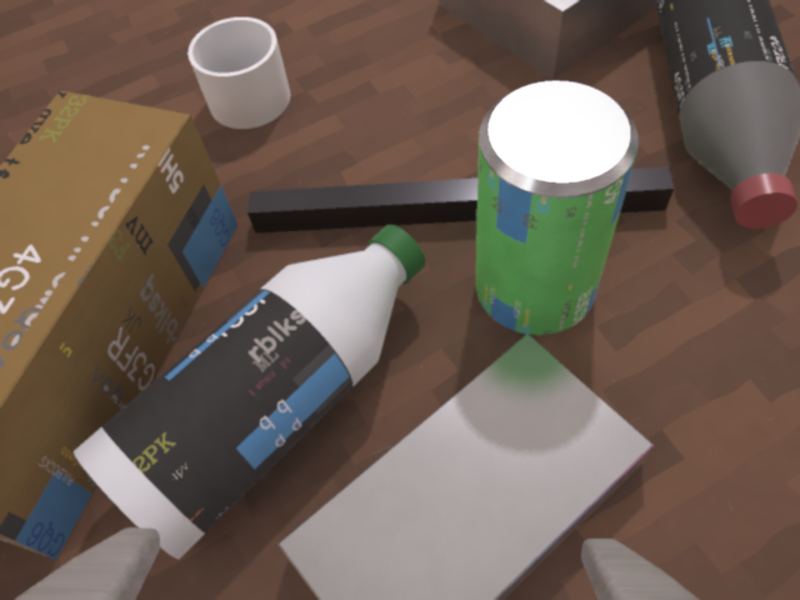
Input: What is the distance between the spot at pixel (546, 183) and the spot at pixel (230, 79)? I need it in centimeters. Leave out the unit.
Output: 25.2
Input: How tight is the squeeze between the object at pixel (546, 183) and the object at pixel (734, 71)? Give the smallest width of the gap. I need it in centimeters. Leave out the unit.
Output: 7.5
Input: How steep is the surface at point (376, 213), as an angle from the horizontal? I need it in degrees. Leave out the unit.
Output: 90
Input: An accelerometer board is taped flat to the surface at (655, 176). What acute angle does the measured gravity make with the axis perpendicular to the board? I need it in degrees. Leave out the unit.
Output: 0
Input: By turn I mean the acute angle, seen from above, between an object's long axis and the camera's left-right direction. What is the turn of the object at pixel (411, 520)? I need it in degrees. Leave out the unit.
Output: 40
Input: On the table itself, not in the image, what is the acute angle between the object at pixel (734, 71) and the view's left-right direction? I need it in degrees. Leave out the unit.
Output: 87
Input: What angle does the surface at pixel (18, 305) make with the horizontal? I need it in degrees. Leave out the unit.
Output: 0
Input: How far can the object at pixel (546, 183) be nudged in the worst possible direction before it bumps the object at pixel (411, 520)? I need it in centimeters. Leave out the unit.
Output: 1.1
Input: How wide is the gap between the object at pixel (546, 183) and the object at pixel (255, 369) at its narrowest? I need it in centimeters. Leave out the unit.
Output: 2.7
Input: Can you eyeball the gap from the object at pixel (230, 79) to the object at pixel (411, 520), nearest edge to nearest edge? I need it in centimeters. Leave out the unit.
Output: 24.2
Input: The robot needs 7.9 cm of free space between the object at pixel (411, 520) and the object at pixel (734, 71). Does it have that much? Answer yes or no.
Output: Yes
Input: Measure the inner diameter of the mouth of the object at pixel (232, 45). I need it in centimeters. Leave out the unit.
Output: 5.2
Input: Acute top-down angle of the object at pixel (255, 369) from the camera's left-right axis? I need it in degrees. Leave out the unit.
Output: 47
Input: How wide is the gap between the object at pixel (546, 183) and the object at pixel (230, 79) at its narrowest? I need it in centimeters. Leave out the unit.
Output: 18.4
